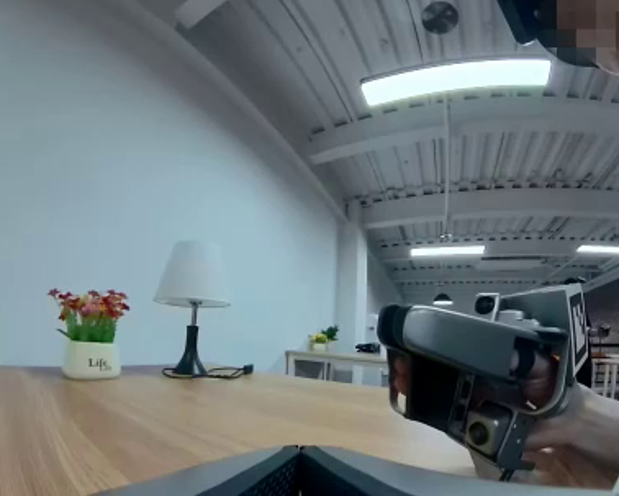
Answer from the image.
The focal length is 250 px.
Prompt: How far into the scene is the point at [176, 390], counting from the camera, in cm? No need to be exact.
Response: 34 cm

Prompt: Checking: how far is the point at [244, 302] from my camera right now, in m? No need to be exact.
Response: 1.43 m

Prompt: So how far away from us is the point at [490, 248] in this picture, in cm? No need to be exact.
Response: 357 cm

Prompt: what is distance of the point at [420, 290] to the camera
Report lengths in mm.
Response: 4268 mm

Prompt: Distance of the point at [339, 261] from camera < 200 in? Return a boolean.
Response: true

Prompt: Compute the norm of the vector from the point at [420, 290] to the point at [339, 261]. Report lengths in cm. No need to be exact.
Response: 223 cm

